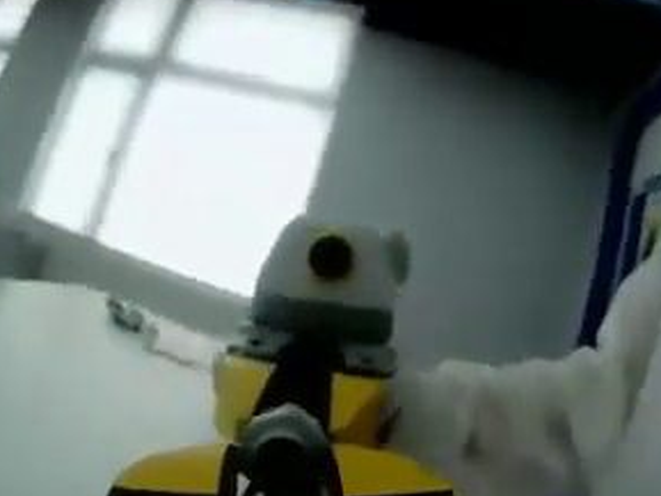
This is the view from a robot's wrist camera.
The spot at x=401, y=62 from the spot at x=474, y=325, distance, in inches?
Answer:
57.2
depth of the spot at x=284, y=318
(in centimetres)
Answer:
25.7
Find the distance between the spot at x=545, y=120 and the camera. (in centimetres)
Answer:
248.8
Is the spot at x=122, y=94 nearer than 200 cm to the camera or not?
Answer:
No.
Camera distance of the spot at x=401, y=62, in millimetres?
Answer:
2515
